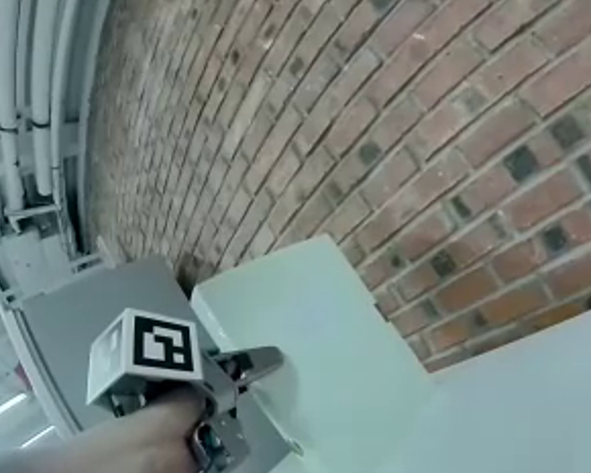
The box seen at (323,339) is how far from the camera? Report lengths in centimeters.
around 39.7 centimetres
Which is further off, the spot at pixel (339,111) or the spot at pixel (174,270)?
the spot at pixel (174,270)
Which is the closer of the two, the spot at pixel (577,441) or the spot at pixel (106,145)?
the spot at pixel (577,441)
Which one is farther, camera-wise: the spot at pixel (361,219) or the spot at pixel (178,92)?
the spot at pixel (178,92)
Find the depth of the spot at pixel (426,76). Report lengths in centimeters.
around 46.4 centimetres
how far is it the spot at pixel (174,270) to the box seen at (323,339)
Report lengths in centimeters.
around 99.4 centimetres
